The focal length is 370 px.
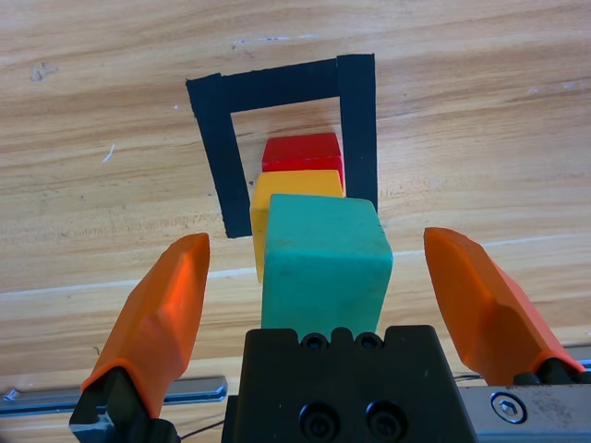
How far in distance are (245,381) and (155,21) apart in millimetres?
187

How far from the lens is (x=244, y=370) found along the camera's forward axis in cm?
7.1

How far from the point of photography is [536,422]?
2.58 inches

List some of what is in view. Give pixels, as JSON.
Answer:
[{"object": "yellow cube", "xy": [295, 189]}]

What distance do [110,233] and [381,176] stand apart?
18.5cm

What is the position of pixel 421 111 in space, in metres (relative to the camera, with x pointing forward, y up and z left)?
(0.205, 0.064, -0.072)

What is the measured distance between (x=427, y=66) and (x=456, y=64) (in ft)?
0.051

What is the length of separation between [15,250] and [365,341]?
0.277 meters

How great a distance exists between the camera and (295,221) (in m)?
0.123

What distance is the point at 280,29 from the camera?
0.185 meters

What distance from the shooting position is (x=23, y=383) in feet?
1.082

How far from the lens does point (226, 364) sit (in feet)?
1.031

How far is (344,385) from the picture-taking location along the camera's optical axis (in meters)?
0.067

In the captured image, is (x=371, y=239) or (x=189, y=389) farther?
(x=189, y=389)

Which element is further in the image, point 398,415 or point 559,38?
point 559,38

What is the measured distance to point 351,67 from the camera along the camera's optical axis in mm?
194

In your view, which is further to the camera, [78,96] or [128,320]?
[78,96]

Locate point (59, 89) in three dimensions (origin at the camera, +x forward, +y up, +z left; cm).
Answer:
(20.0, 7.6, 13.1)
